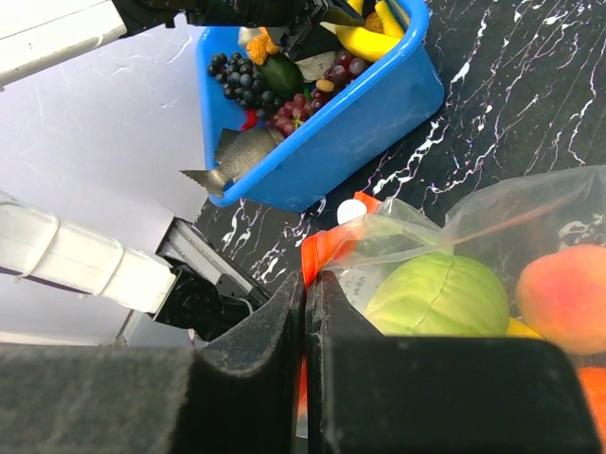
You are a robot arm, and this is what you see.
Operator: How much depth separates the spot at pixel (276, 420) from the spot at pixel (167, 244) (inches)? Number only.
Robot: 28.4
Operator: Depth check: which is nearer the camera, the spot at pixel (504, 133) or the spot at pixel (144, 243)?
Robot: spot at pixel (504, 133)
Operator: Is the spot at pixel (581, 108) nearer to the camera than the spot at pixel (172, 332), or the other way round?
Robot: spot at pixel (581, 108)
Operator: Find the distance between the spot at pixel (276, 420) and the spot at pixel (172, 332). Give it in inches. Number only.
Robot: 25.9
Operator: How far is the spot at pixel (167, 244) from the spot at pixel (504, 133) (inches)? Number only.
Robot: 24.5
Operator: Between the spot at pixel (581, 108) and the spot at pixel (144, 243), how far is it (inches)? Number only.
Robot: 27.7
